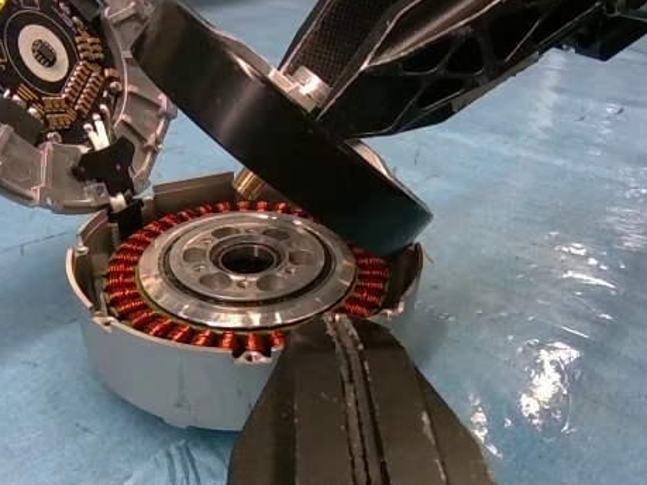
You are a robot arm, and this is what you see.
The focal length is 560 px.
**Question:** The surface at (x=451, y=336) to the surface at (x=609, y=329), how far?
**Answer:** Approx. 54 millimeters.

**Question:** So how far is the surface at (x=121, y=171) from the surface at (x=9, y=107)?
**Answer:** Approx. 35 millimeters.

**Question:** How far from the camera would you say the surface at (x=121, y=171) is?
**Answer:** Approx. 170 millimeters.

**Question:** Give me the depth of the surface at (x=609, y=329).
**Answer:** Approx. 185 millimeters.

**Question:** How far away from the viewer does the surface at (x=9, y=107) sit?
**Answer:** Approx. 149 millimeters.

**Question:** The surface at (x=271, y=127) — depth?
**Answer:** Approx. 104 millimeters.

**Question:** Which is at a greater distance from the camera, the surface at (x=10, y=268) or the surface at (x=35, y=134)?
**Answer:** The surface at (x=10, y=268).

